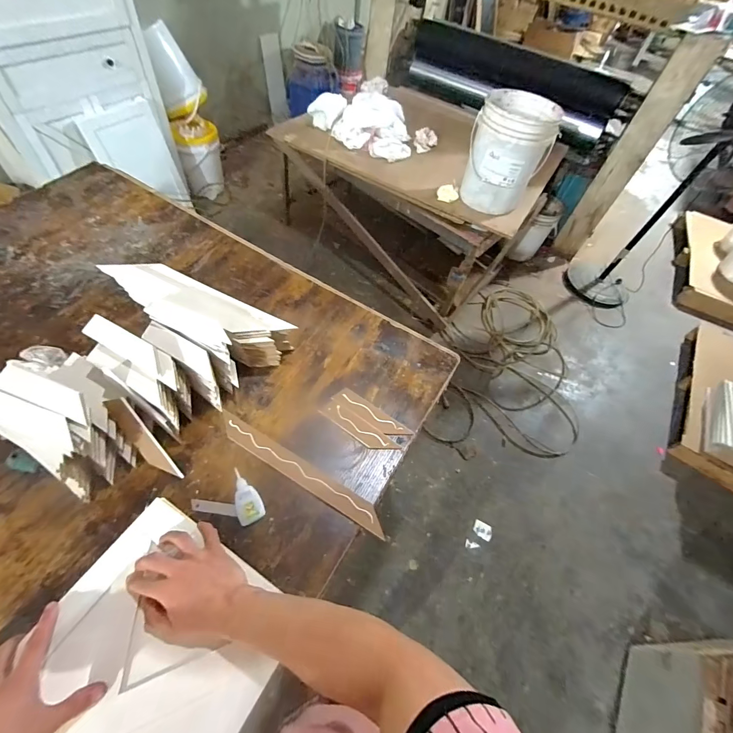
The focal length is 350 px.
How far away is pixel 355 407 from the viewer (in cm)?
70.3

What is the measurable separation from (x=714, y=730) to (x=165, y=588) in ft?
5.12

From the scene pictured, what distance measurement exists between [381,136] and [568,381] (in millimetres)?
1639

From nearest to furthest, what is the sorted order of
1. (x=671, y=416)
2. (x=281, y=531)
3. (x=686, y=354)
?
1. (x=281, y=531)
2. (x=671, y=416)
3. (x=686, y=354)

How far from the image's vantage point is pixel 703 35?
5.275 feet

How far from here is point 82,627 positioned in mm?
452

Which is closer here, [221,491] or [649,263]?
[221,491]

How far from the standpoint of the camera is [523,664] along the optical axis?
123.6 cm

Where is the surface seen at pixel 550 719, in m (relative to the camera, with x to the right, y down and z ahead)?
(0.597, 1.149, 1.152)

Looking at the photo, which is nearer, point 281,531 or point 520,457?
point 281,531

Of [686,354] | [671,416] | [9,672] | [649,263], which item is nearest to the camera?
[9,672]

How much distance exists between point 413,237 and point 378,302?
411mm

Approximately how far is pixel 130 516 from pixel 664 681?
1626 mm

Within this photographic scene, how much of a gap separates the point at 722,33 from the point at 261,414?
8.336ft

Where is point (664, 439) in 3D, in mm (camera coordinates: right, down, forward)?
(1544, 375, 1833)

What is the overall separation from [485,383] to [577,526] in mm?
694

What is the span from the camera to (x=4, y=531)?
1.731 ft

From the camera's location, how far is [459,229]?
1.56 metres

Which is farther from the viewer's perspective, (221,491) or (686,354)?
(686,354)

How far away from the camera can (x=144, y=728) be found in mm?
412

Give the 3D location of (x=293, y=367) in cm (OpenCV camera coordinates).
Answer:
(-15.5, 0.3, 75.6)

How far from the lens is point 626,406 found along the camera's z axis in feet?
6.00

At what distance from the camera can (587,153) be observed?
206.8 centimetres
